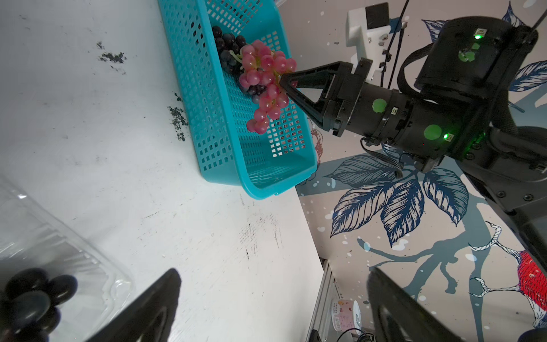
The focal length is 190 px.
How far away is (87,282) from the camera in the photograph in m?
0.165

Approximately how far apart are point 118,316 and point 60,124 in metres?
0.193

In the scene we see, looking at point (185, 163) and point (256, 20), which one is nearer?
point (185, 163)

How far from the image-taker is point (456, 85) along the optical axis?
183 millimetres

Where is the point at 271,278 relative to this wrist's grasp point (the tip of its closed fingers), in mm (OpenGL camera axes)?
(-2, -151, -277)

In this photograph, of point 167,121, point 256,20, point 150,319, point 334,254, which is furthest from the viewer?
point 334,254

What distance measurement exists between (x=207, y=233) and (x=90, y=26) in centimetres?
26.4

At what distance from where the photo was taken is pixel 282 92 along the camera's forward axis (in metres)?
0.270

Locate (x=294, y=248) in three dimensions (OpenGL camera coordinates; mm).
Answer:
(55, -186, -471)

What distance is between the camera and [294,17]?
0.482 meters

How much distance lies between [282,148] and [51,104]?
13.81 inches

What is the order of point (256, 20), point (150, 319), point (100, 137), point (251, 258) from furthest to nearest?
point (256, 20), point (251, 258), point (100, 137), point (150, 319)

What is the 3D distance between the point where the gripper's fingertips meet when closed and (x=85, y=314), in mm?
182

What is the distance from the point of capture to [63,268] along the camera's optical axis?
6.12 inches

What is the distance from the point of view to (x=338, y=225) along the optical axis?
0.579 m

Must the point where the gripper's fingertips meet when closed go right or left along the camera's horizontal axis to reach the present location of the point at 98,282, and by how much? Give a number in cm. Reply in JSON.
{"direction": "left", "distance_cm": 15.5}

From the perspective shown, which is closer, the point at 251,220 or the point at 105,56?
the point at 105,56

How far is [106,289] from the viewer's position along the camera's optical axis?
0.174m

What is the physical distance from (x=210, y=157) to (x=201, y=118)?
5.0 cm

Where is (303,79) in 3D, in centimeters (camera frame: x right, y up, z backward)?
(4.0, 10.7, -25.3)

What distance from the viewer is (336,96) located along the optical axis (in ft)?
0.710

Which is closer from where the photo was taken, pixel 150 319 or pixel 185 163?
pixel 150 319

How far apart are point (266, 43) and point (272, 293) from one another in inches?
19.41

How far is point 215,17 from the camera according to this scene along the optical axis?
14.40 inches

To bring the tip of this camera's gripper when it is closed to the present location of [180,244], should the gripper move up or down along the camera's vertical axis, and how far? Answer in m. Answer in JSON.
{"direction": "down", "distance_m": 0.040}

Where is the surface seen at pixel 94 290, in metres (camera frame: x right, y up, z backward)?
(-0.156, -0.101, -0.168)

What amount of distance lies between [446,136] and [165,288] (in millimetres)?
264
